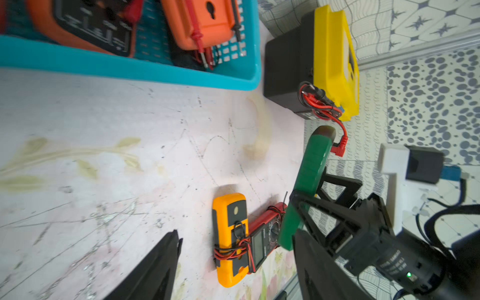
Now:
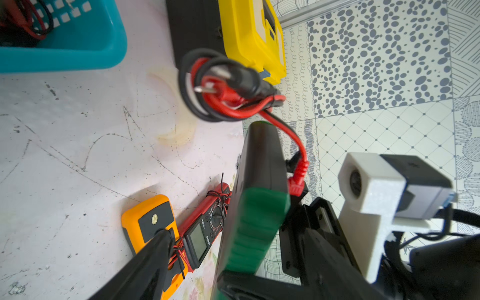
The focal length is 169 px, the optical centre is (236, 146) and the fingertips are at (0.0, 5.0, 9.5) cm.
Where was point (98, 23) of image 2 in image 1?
[247, 64]
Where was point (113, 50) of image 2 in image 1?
[255, 80]
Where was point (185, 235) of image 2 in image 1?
[251, 235]
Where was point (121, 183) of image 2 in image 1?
[217, 174]
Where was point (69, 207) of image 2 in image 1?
[190, 180]
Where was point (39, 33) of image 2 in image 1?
[210, 66]
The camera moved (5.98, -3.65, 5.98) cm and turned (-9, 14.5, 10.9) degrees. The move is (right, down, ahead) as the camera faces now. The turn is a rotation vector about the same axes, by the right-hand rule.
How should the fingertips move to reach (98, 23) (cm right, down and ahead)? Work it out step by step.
Match in image 1: (247, 64)
Lens distortion: small
Corrected for the turn = (247, 64) rotated by (9, -14.5, -10.9) degrees = (182, 29)
Shift in x = 182 - 98 = 84 px
Pixels from centre = 182 - 236 = -54 px
Depth = (focal length * move right - pixels from centre * move ahead) / shift = (169 * 5.98 - (-54) * 5.98) / 84 = (1010.62 - (-322.92)) / 84 = 1333.54 / 84 = 15.9 cm
Right of the camera ~ -13.1 cm
Down from the camera ~ -10.9 cm
Offset = (right, down, depth) - fingertips = (-13.1, -10.9, 15.9) - (0.0, 5.0, 9.5) = (-13.1, -15.9, 6.4) cm
Between the fingers? no
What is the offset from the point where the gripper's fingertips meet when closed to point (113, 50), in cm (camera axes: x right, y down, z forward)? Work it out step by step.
Match in image 1: (255, 80)
Lens distortion: small
Corrected for the turn = (255, 80) rotated by (9, -14.5, -10.9) degrees = (195, 48)
Shift in x = 195 - 113 = 82 px
Pixels from centre = 195 - 236 = -41 px
Depth = (focal length * move right - pixels from centre * move ahead) / shift = (169 * 5.98 - (-41) * 5.98) / 82 = (1010.62 - (-245.18)) / 82 = 1255.8 / 82 = 15.3 cm
Right of the camera ~ -11.2 cm
Down from the camera ~ -8.1 cm
Offset = (right, down, depth) - fingertips = (-11.2, -8.1, 15.3) - (0.0, 5.0, 9.5) = (-11.2, -13.1, 5.8) cm
Between the fingers? no
